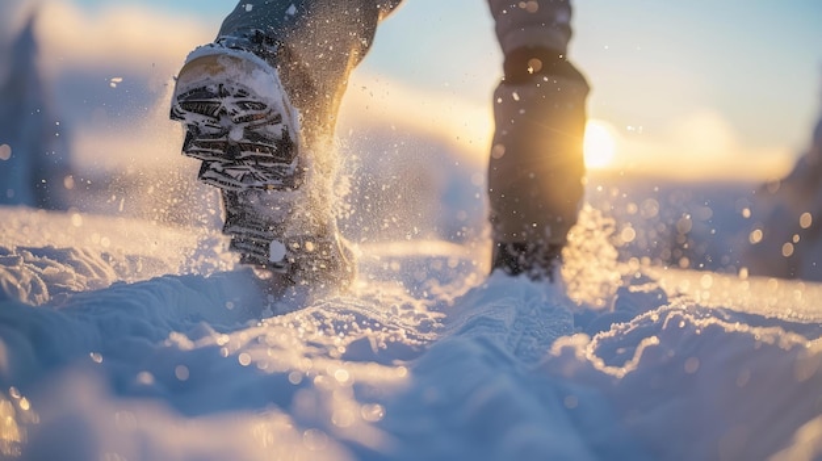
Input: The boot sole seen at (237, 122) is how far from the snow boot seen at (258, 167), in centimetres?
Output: 4.7 cm
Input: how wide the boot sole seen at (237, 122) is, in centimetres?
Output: 10.2 cm
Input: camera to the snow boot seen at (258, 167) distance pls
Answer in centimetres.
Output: 65.3 cm
